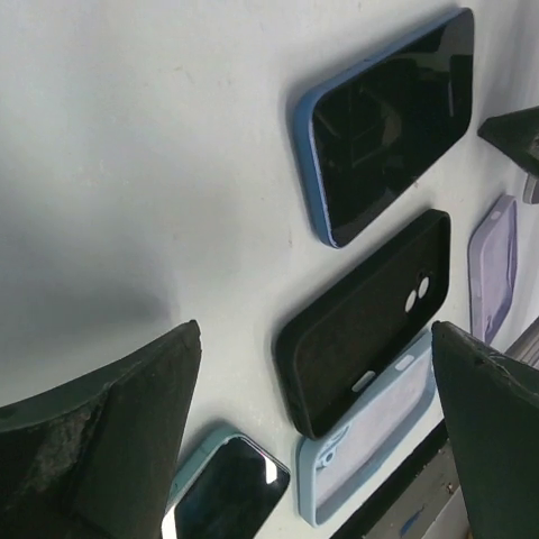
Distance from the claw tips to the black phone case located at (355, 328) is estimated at 9.8 cm.
